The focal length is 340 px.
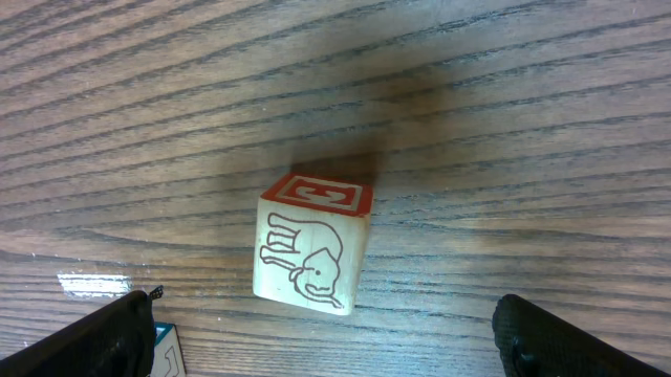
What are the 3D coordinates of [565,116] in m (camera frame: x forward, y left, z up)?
(0.097, -0.067, 0.020)

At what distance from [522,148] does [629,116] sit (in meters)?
0.028

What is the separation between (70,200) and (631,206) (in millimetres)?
201

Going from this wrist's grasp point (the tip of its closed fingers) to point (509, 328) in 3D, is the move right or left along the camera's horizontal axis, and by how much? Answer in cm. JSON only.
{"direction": "right", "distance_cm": 4.6}

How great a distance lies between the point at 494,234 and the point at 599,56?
0.058 meters

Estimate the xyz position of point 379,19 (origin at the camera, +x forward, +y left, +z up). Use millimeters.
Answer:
(98, -13, 49)

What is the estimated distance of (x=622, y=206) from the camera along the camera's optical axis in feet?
0.333

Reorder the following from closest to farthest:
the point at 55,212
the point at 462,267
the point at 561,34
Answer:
the point at 561,34 → the point at 462,267 → the point at 55,212

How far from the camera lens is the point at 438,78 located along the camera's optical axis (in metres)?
0.100

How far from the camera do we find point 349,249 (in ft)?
0.293

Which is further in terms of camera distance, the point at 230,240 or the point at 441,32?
the point at 230,240

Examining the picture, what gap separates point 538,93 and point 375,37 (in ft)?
0.162

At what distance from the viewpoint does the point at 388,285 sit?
124 mm

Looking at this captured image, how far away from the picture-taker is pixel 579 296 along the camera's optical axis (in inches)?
4.43

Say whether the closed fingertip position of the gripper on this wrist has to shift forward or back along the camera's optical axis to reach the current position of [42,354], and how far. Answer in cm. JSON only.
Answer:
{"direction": "back", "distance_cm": 3.3}

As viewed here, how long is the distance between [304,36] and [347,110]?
0.026 metres

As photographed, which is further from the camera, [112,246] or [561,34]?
[112,246]

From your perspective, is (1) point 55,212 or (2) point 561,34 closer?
(2) point 561,34

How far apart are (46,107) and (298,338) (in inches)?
5.22

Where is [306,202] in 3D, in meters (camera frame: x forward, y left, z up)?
(0.092, 0.007, -0.004)

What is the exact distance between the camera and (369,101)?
0.105 meters

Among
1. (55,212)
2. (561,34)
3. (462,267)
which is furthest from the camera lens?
(55,212)

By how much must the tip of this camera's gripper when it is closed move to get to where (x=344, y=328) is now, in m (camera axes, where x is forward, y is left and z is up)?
(0.039, -0.005, -0.021)

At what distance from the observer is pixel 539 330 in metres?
0.076

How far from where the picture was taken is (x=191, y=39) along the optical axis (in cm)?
10.9

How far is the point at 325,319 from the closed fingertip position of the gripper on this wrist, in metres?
0.044

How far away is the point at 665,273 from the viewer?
10.5cm
